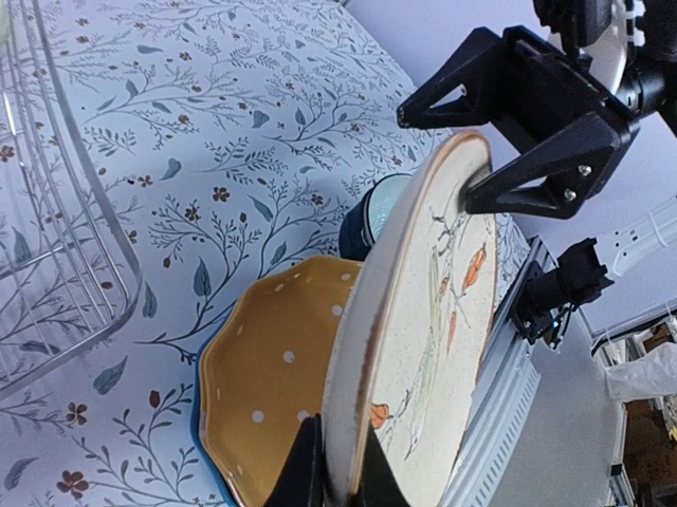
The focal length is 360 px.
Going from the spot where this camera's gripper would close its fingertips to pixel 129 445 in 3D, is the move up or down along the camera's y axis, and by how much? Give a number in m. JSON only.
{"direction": "down", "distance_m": 0.072}

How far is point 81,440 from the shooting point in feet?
0.53

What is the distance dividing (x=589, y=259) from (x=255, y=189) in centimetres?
47.1

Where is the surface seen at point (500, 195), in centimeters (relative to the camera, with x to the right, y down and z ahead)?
(7.5, -2.4, 15.0)

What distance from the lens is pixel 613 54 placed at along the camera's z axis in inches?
5.74

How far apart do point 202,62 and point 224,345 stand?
0.34 meters

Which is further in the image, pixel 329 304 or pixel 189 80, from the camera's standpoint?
pixel 189 80

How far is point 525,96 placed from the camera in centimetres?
18.3

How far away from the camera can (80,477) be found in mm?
150

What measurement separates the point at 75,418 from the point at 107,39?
38.0 centimetres

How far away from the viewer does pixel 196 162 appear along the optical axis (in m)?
0.30

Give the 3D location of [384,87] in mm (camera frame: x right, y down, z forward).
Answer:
(88, -289, 598)

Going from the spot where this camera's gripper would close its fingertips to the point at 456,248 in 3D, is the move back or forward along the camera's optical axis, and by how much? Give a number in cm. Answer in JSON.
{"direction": "forward", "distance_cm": 7.2}

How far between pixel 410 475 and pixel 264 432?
94 mm

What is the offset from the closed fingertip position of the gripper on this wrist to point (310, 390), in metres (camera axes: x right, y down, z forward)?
(-0.016, 0.041, 0.129)

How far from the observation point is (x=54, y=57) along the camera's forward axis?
10.04 inches

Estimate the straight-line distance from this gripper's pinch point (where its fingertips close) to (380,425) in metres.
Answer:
0.02

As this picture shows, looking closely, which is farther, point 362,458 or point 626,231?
point 626,231

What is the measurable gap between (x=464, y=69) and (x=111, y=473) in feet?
1.04

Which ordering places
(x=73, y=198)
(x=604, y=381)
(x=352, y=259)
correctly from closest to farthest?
(x=73, y=198) → (x=352, y=259) → (x=604, y=381)

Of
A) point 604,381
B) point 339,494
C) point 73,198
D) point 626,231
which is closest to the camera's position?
point 339,494

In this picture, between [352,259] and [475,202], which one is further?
[352,259]

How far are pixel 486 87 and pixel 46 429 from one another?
0.34m

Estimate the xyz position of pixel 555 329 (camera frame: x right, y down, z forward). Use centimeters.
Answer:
(38.9, 14.2, 54.5)

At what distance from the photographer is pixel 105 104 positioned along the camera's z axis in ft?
0.89

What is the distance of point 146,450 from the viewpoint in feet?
0.60

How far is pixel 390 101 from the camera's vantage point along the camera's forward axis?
58.2 cm
